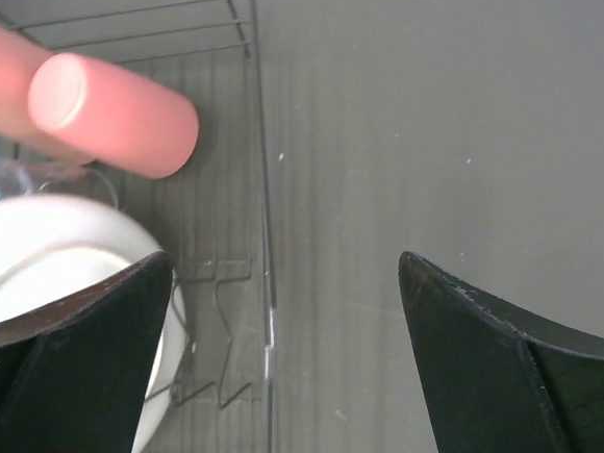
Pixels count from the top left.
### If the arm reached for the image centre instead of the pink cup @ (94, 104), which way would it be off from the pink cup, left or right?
right

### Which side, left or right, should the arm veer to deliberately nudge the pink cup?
left

